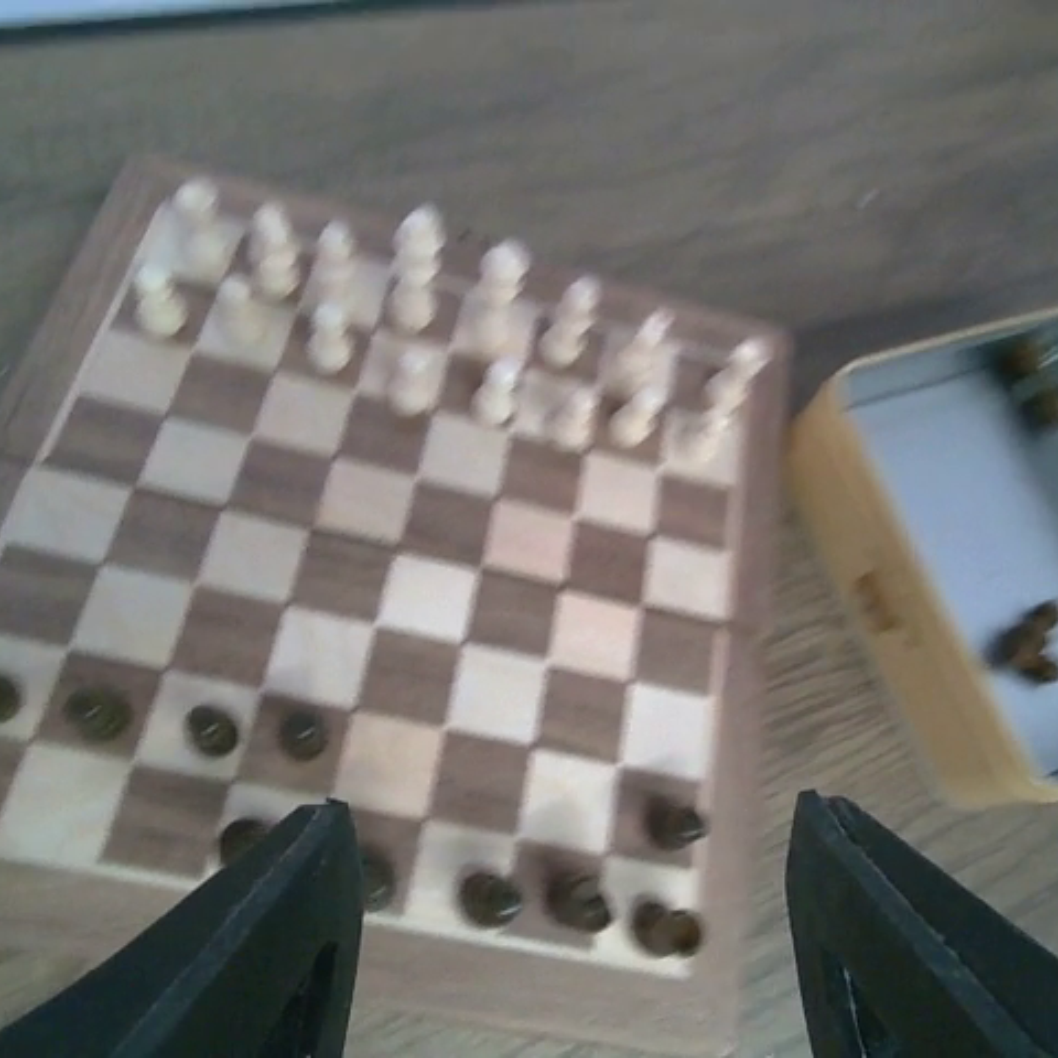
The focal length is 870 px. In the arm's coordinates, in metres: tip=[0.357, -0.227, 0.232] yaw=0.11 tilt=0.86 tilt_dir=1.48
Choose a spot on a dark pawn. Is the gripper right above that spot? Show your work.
Dark pawn: at (490, 898)
Where the gripper would land: (440, 889)
Error right in the image ~ 0.014 m
Error up in the image ~ -0.003 m
Image right, in the arm's axes = (cos(yaw), sin(yaw)) = (cos(0.11), sin(0.11)) = (0.994, 0.110)
Image up, in the arm's axes = (-sin(yaw), cos(yaw)) = (-0.110, 0.994)
Move = error right * image right + error up * image up = 0.014 * (0.994, 0.110) + (-0.003) * (-0.110, 0.994) = (0.014, -0.001) m
Target = tip + move = (0.357, -0.227) + (0.014, -0.001) = (0.371, -0.228) m
Length of the move = sqrt(0.014**2 + (-0.001)**2) = 0.014 m
Lined up (within 0.02 m)? 0.014 < 0.02, so yes
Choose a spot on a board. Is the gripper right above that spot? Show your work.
Board: at (192, 519)
Where the gripper would land: (440, 889)
Error right in the image ~ -0.092 m
Error up in the image ~ 0.119 m
Image right, in the arm's axes = (cos(yaw), sin(yaw)) = (cos(0.11), sin(0.11)) = (0.994, 0.110)
Image up, in the arm's axes = (-sin(yaw), cos(yaw)) = (-0.110, 0.994)
Move = error right * image right + error up * image up = -0.092 * (0.994, 0.110) + 0.119 * (-0.110, 0.994) = (-0.105, 0.108) m
Target = tip + move = (0.357, -0.227) + (-0.105, 0.108) = (0.252, -0.119) m
Length of the move = sqrt((-0.105)**2 + 0.108**2) = 0.151 m
Lined up (within 0.02 m)? 0.151 >= 0.02, so no
